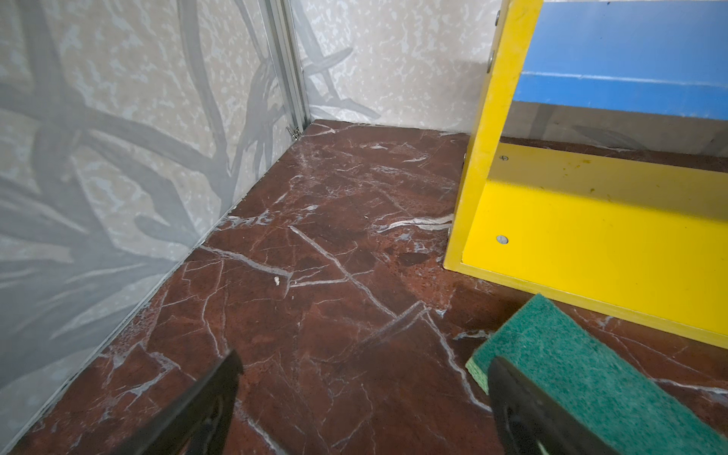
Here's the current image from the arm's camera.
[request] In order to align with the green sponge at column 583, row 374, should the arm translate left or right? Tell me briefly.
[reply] Should be right.
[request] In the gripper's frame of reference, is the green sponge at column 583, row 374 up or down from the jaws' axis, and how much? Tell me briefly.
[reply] I'd say 5.3 centimetres down.
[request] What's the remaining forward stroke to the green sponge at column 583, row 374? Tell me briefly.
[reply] Around 3.5 centimetres forward.
